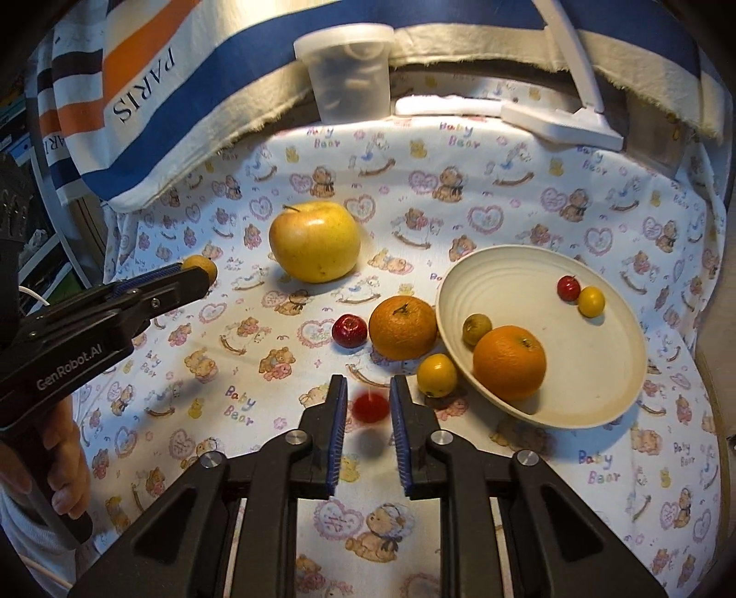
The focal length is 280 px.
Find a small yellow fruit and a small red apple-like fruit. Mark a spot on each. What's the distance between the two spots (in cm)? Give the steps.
Small yellow fruit: pixel (435, 374), depth ≈ 17.1 cm
Small red apple-like fruit: pixel (348, 329), depth ≈ 21.3 cm
Offset across the image ≈ 6.3 cm
Depth offset = 21.3 - 17.1 = 4.2 cm
Straight-line distance = √(offset across the image² + depth offset²) = √(6.3² + 4.2²) = 7.6 cm
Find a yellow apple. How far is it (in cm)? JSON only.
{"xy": [313, 237], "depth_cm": 23.8}
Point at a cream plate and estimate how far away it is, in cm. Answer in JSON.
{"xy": [596, 360], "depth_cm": 17.4}
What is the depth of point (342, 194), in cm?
28.4
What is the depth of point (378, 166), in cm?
25.0
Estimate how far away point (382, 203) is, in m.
0.279
